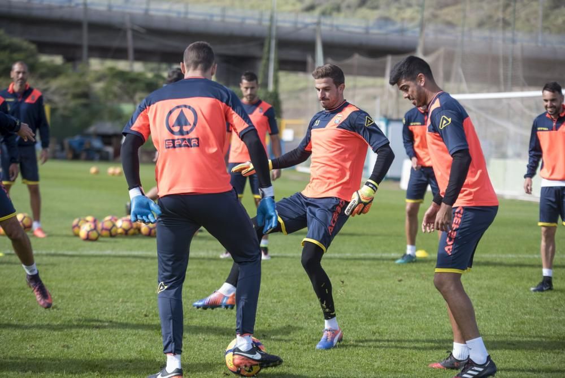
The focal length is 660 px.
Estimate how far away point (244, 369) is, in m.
4.891
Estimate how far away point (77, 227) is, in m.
12.336
